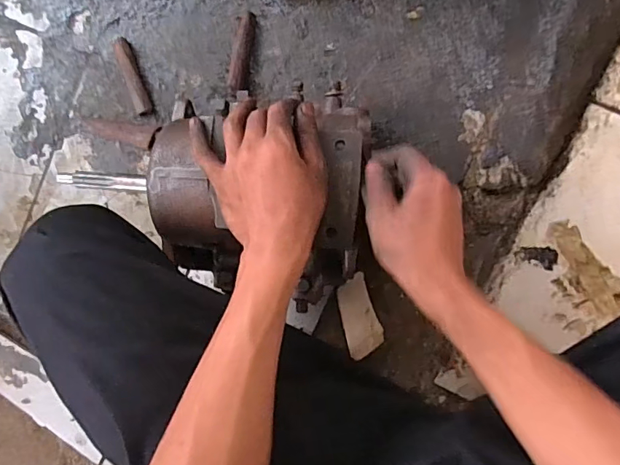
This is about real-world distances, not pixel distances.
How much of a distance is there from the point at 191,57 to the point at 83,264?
0.385 meters

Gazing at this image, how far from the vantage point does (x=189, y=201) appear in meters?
0.417

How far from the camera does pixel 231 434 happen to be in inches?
11.56

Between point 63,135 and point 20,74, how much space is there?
111 mm

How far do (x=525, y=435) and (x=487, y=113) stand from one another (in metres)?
0.402

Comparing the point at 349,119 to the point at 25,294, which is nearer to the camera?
the point at 25,294

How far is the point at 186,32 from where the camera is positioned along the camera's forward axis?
63.0 cm

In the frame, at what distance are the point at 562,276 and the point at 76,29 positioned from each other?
0.729 metres

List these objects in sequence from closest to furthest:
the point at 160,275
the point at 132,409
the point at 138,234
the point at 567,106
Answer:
1. the point at 132,409
2. the point at 160,275
3. the point at 138,234
4. the point at 567,106

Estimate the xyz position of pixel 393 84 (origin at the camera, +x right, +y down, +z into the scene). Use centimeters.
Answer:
(10.1, -18.7, 61.9)

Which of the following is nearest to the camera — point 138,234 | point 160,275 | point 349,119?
point 160,275

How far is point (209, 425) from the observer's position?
0.294 metres

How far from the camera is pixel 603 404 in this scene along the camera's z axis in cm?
30.8

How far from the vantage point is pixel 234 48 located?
0.608m

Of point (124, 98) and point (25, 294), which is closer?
point (25, 294)

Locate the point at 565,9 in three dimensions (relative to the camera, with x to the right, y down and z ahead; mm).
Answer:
(293, -258, 599)

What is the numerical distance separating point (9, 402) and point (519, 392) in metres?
0.690

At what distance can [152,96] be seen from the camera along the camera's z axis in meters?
0.630

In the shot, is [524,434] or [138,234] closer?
[524,434]

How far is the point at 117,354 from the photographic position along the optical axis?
337 millimetres

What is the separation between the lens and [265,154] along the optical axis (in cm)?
36.7

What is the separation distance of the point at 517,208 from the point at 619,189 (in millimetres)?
122

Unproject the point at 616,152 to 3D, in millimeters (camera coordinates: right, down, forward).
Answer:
(366, -95, 623)
